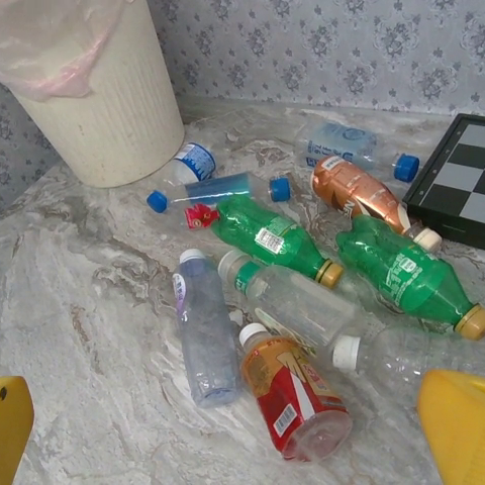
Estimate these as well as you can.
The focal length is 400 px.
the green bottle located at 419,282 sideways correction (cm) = right 18.0
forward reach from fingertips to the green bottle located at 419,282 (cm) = 23.6
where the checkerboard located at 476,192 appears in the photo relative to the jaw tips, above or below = above
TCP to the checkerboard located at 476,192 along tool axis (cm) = 33.7
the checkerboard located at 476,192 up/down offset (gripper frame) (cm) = down 5.9
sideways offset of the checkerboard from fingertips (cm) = right 27.8
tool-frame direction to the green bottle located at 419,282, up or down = down
